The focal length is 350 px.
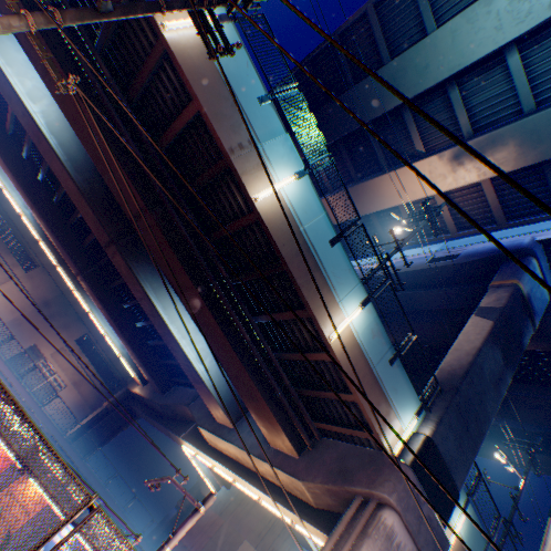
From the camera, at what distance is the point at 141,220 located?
12967mm

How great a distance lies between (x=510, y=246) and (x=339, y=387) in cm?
1573

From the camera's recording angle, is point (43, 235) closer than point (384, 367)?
No

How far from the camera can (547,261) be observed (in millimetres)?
21534

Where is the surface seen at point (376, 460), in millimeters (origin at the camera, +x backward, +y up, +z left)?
(-12386, -6475, -3511)

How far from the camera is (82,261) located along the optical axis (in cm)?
2545

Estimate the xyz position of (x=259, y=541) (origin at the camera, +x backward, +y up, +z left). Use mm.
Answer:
(-23907, -18156, 1140)

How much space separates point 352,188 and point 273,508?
1934 centimetres

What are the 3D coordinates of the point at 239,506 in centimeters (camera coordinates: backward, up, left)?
(-2761, -1818, 289)

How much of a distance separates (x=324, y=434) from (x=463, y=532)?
663 centimetres

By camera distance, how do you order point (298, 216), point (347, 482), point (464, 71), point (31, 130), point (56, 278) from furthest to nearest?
point (56, 278)
point (464, 71)
point (31, 130)
point (347, 482)
point (298, 216)

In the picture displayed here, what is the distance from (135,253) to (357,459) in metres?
13.1

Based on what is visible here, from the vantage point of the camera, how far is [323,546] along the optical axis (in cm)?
1087

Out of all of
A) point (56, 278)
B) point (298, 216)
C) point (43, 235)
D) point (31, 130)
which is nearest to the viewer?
point (298, 216)

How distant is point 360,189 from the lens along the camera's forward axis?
2417 centimetres

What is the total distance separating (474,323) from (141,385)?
1104 inches

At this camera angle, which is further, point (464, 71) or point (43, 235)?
point (43, 235)

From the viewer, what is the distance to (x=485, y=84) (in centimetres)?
1813

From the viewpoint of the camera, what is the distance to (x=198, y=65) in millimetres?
9910

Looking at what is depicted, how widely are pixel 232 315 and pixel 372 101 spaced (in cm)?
1549

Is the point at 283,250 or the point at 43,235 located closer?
the point at 283,250

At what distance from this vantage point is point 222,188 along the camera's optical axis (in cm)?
1142

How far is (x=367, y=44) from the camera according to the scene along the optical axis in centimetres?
2093
